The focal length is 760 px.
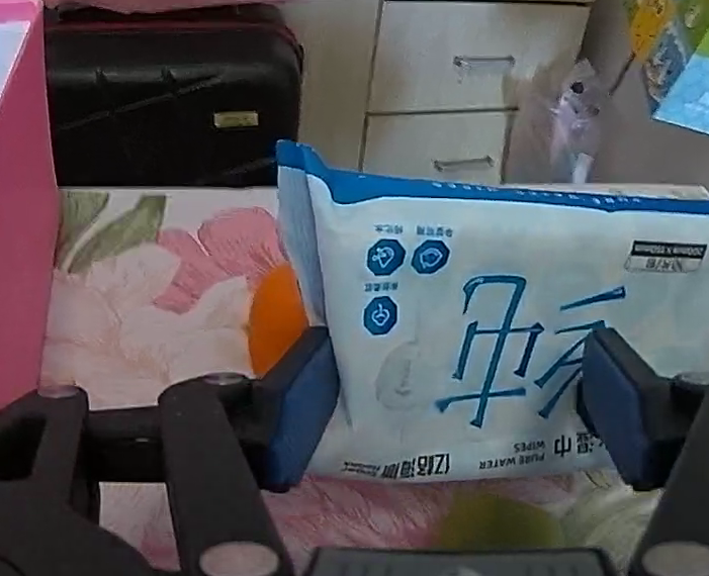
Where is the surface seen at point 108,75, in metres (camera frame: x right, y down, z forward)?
(-0.259, -0.211, 0.733)

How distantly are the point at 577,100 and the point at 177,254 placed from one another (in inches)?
34.88

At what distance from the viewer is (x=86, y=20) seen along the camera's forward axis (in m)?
0.78

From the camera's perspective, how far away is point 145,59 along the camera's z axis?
2.455 ft

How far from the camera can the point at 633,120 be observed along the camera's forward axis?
101.1cm

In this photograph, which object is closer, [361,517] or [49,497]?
[49,497]

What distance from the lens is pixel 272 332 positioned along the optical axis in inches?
10.99

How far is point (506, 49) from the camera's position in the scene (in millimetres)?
1088

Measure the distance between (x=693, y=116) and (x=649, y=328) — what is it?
66.3 centimetres

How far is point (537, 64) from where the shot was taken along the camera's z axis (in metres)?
1.12

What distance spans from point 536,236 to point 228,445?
0.09 meters

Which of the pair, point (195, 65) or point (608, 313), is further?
point (195, 65)

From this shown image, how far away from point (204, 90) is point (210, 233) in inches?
18.01

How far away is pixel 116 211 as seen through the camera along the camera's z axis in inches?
13.86

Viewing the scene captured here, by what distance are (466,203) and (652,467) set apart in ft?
0.23

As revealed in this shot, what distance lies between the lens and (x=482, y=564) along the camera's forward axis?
0.212ft

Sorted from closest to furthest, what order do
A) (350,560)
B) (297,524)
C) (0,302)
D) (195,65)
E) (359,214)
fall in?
(350,560) < (359,214) < (0,302) < (297,524) < (195,65)

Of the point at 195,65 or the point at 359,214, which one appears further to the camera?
the point at 195,65

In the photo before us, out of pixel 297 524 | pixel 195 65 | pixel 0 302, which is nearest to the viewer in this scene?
pixel 0 302

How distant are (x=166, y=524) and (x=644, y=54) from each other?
0.76m

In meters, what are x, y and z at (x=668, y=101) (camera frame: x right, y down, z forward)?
(0.328, -0.191, 0.727)

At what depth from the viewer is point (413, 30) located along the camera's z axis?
1.03 meters

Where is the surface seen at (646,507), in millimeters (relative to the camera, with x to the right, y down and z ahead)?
(106, 86, 261)
